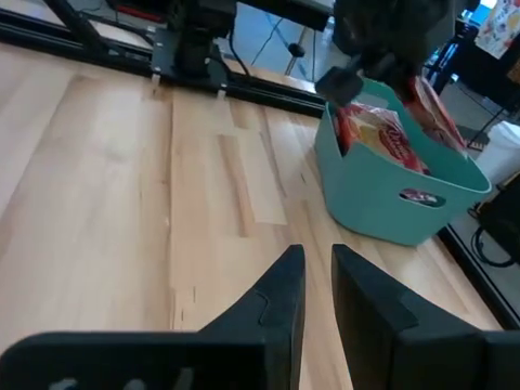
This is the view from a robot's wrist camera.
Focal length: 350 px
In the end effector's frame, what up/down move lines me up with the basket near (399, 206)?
It's 9.9 cm down.
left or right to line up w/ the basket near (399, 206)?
Right, that's it.
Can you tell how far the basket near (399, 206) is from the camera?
41.1 cm.
